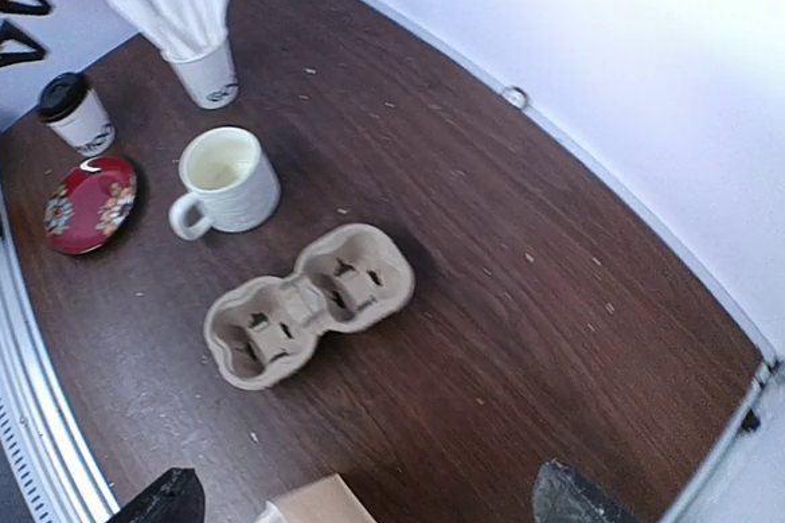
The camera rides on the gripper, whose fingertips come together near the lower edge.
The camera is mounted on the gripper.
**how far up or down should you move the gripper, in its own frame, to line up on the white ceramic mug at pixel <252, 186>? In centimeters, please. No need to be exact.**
Down 4 cm.

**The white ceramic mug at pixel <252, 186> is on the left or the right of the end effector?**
Left.

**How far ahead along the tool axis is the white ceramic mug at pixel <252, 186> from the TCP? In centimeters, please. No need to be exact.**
Around 41 cm.

